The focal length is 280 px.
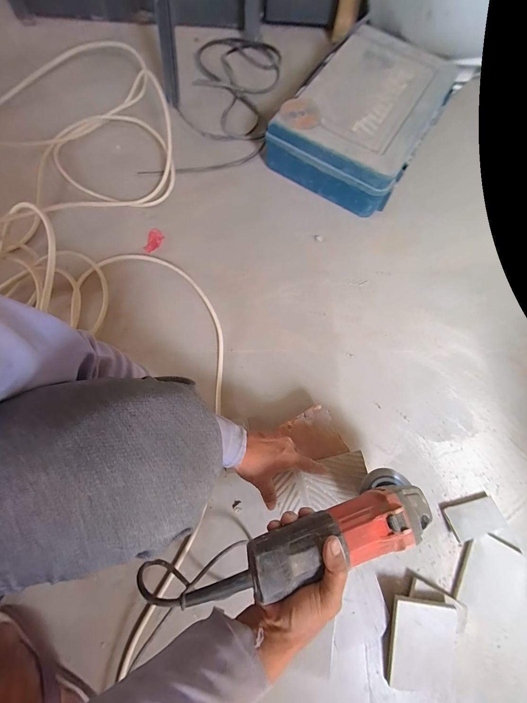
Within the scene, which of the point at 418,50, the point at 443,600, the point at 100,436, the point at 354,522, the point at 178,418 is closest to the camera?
the point at 100,436

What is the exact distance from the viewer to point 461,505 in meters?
0.494

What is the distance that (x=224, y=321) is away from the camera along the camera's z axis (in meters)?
0.582

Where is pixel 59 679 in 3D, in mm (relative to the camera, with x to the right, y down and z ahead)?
(-292, 469, 405)

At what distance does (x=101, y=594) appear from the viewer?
1.477ft

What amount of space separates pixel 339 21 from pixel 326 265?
0.798m

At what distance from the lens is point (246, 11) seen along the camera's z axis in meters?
0.833

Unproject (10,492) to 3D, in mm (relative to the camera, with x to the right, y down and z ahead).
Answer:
(-144, 80, 161)

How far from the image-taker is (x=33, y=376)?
0.223 m

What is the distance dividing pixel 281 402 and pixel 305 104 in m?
0.650

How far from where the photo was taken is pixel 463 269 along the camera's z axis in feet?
2.095

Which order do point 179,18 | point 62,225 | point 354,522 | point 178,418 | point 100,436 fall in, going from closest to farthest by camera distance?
point 100,436 < point 178,418 < point 354,522 < point 62,225 < point 179,18

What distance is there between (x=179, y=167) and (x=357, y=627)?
37.82 inches

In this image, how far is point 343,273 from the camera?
637 mm

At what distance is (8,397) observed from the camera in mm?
212

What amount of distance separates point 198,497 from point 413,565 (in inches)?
19.67

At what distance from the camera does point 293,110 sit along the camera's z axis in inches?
24.21

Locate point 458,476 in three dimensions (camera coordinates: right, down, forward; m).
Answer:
(0.356, 0.229, 0.518)

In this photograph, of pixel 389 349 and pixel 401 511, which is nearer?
pixel 401 511

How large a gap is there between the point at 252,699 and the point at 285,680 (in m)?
0.242

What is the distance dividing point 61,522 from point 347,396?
19.16 inches

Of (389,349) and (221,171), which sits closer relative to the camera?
(389,349)

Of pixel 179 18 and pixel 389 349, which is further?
pixel 179 18
